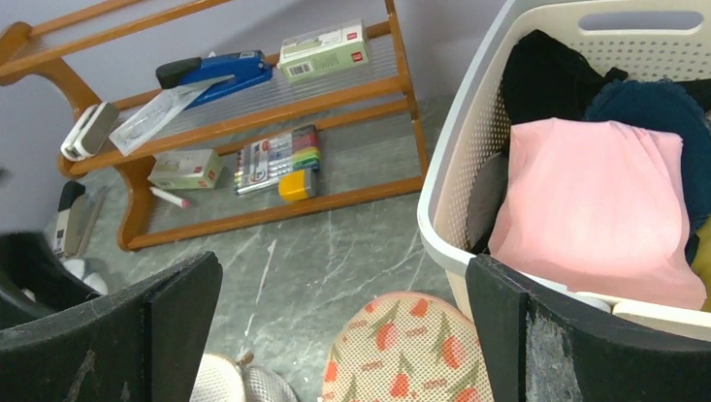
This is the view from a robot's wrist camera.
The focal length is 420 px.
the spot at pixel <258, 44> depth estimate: 68.6cm
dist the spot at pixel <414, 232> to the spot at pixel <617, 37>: 32.5cm
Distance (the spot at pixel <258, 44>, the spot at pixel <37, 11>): 38.3cm
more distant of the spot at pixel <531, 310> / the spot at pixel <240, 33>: the spot at pixel <240, 33>
